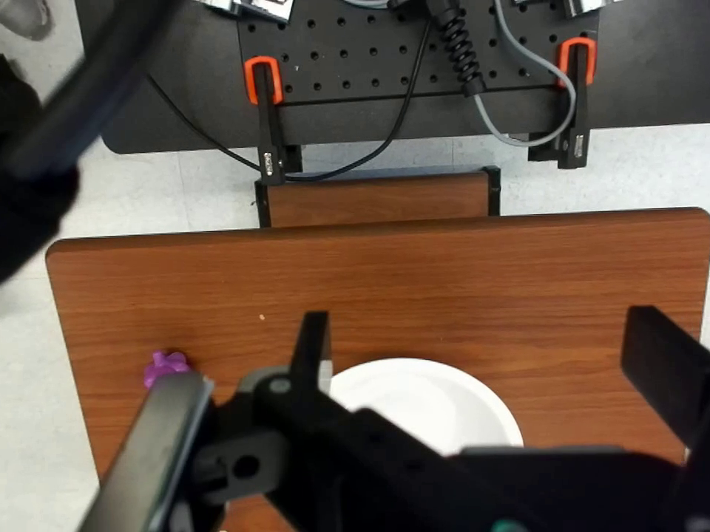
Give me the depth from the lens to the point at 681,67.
approximately 43.2 centimetres
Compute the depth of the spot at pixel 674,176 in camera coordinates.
approximately 115.4 centimetres
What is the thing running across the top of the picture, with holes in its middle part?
It is a dark table or platform with a perforated panel on it.
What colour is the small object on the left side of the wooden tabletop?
It is purple.
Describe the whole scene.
The camera looks down past black gripper parts at a wood-look tabletop holding a round white dish and a small purple object. Beyond it is a dark surface with a perforated panel, cables and two orange-and-black clamps. The floor around them is pale.
